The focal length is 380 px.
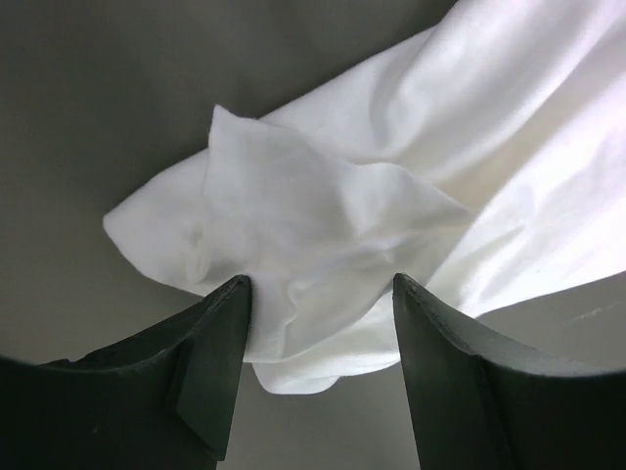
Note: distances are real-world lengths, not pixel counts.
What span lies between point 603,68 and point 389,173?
7.7cm

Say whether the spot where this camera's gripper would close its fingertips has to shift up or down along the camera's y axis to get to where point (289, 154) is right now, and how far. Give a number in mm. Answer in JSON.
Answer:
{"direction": "up", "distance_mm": 48}

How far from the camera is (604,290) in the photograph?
0.188 metres

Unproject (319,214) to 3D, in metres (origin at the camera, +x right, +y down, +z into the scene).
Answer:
(0.000, -0.008, 0.140)

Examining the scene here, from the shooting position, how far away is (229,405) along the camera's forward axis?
11.6cm

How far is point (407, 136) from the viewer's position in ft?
0.443

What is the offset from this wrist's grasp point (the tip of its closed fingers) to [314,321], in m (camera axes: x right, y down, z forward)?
(-0.002, 0.015, 0.003)

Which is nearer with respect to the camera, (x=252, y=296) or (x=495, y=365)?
(x=495, y=365)

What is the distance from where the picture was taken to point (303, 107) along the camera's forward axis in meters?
0.136

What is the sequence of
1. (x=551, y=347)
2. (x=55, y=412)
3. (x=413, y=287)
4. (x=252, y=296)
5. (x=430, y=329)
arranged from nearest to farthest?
(x=55, y=412), (x=430, y=329), (x=413, y=287), (x=252, y=296), (x=551, y=347)

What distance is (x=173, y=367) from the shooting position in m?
0.075

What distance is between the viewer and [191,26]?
0.433ft

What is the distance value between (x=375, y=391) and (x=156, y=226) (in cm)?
15.2

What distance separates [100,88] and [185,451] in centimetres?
12.8

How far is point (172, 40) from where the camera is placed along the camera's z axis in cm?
13.4

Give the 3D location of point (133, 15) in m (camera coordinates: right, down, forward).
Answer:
(-0.064, -0.076, 0.130)

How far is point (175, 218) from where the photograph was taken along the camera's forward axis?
151mm

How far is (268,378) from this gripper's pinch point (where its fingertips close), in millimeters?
59

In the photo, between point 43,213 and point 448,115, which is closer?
point 448,115

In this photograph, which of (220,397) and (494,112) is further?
(494,112)

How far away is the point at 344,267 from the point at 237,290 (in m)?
0.043

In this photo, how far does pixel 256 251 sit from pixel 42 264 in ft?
0.359

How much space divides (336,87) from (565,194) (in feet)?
0.304

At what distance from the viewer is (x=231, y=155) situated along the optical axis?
0.138 m

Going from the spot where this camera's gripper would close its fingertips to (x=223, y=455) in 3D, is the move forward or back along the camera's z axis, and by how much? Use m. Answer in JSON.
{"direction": "back", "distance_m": 0.039}

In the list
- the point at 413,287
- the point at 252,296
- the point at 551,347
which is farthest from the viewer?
the point at 551,347

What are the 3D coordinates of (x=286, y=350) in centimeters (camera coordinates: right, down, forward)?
(-1.3, 4.7, 15.6)
